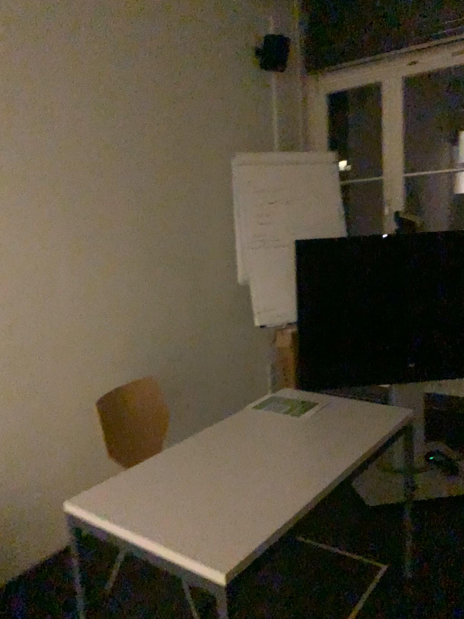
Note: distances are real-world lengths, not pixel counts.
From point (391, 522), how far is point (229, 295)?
172 centimetres

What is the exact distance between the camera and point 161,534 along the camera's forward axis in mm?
1284

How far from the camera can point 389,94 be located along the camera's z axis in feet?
13.0

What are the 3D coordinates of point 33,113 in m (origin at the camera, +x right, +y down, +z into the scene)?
(-0.87, -0.83, 2.27)

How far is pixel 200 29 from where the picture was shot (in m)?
3.19

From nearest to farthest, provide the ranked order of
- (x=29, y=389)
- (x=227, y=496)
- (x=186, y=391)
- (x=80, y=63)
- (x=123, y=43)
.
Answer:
1. (x=227, y=496)
2. (x=29, y=389)
3. (x=80, y=63)
4. (x=123, y=43)
5. (x=186, y=391)

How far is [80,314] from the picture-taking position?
2531mm

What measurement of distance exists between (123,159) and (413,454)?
2.33 m

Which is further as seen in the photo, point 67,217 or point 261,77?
point 261,77

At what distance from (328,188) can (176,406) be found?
5.56 ft

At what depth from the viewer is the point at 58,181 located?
239 cm

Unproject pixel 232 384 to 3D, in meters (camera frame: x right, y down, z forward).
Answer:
(0.01, 0.57, 3.60)

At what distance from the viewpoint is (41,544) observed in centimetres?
238

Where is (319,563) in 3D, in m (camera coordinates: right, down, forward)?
(0.38, 1.13, 2.25)

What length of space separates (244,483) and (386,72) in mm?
3514

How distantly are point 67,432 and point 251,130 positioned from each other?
2.40 meters

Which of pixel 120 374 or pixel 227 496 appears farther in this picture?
pixel 120 374

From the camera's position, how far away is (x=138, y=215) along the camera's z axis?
282cm

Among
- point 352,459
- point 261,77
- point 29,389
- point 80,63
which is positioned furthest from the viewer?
point 261,77

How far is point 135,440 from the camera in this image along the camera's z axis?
223cm

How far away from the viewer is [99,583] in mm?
2211

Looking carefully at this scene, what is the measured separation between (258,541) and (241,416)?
34.3 inches

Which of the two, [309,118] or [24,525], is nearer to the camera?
[24,525]
